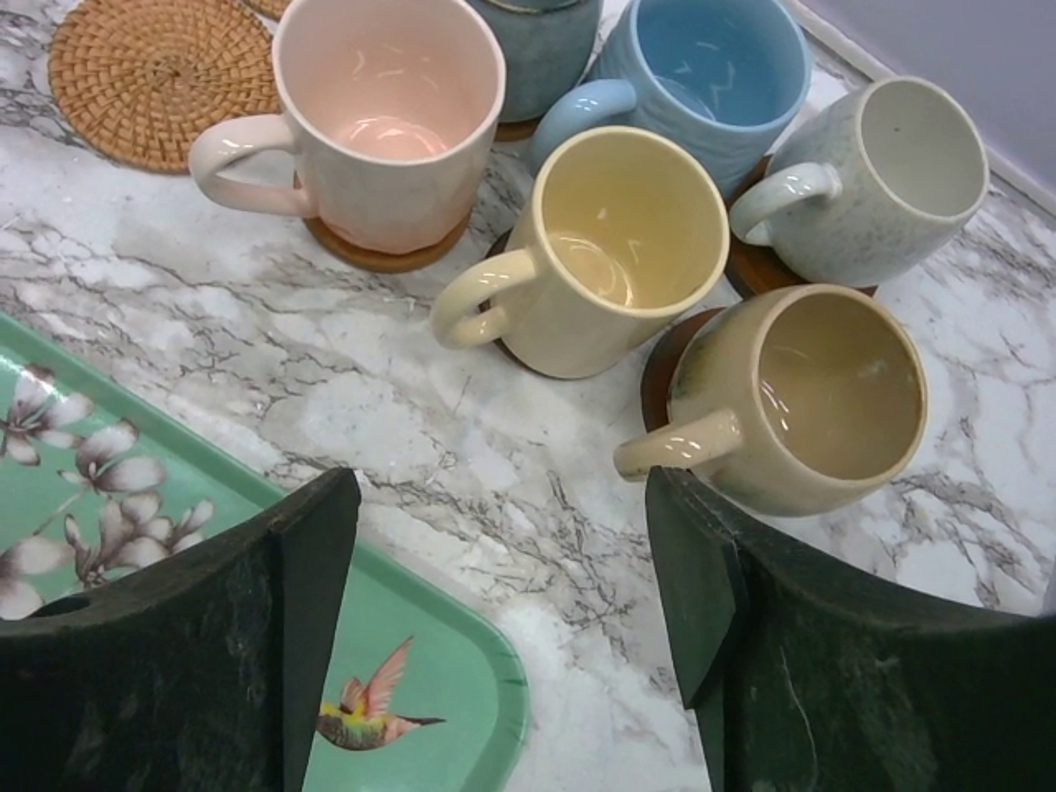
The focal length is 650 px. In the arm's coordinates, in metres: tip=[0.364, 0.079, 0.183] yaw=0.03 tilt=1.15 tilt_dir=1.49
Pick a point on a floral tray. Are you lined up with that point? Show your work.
Floral tray: pixel (111, 487)
Where the gripper would land if lowered straight down: (430, 526)
Gap right in the image ~ -0.137 m
Gap up in the image ~ 0.015 m
Image right, in the arm's axes = (cos(yaw), sin(yaw)) = (cos(0.03), sin(0.03)) = (1.000, 0.030)
Image up, in the arm's axes = (-sin(yaw), cos(yaw)) = (-0.030, 1.000)
Move = gap right * image right + gap up * image up = -0.137 * (1.000, 0.030) + 0.015 * (-0.030, 1.000) = (-0.137, 0.011) m
Target = tip + move = (0.364, 0.079) + (-0.137, 0.011) = (0.227, 0.090) m
Distance to move = sqrt((-0.137)**2 + 0.011**2) = 0.137 m
Lined up (within 0.02 m)? 0.137 >= 0.02, so no
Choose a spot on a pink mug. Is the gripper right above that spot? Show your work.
Pink mug: pixel (390, 83)
Where the gripper would land if lowered straight down: (430, 526)
Gap right in the image ~ -0.030 m
Gap up in the image ~ 0.194 m
Image right, in the arm's axes = (cos(yaw), sin(yaw)) = (cos(0.03), sin(0.03)) = (1.000, 0.030)
Image up, in the arm's axes = (-sin(yaw), cos(yaw)) = (-0.030, 1.000)
Move = gap right * image right + gap up * image up = -0.030 * (1.000, 0.030) + 0.194 * (-0.030, 1.000) = (-0.036, 0.193) m
Target = tip + move = (0.364, 0.079) + (-0.036, 0.193) = (0.328, 0.272) m
Distance to move = sqrt((-0.036)**2 + 0.193**2) = 0.196 m
Lined up (within 0.02 m)? 0.196 >= 0.02, so no
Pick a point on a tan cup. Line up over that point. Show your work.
Tan cup: pixel (797, 408)
Where the gripper would land if lowered straight down: (430, 526)
Gap right in the image ~ 0.180 m
Gap up in the image ~ 0.057 m
Image right, in the arm's axes = (cos(yaw), sin(yaw)) = (cos(0.03), sin(0.03)) = (1.000, 0.030)
Image up, in the arm's axes = (-sin(yaw), cos(yaw)) = (-0.030, 1.000)
Move = gap right * image right + gap up * image up = 0.180 * (1.000, 0.030) + 0.057 * (-0.030, 1.000) = (0.178, 0.062) m
Target = tip + move = (0.364, 0.079) + (0.178, 0.062) = (0.542, 0.141) m
Distance to move = sqrt(0.178**2 + 0.062**2) = 0.188 m
Lined up already (within 0.02 m)? 0.188 >= 0.02, so no
